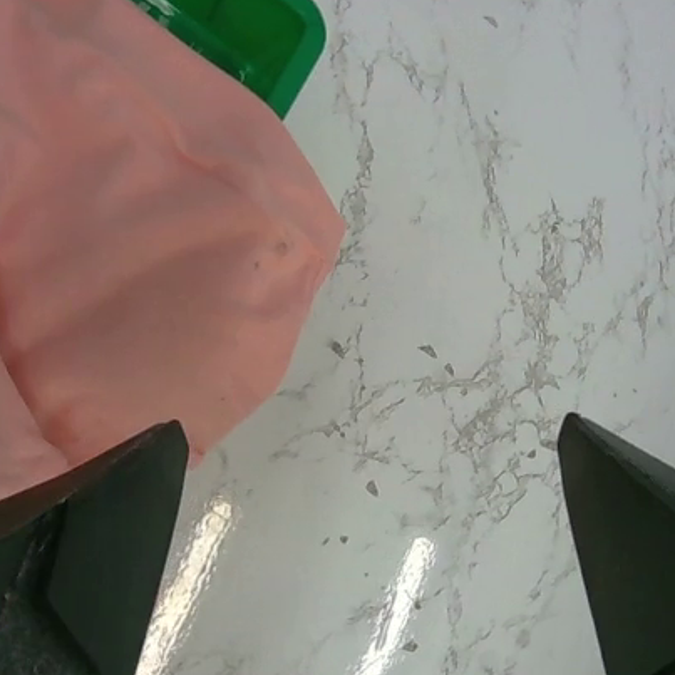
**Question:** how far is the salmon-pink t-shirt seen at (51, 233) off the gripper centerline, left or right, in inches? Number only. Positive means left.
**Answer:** +4.2

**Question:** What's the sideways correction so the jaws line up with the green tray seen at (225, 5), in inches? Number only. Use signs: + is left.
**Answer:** +2.8

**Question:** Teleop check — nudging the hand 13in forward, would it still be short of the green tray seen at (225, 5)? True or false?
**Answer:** False

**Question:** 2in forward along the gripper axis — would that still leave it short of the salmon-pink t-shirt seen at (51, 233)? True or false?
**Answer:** True

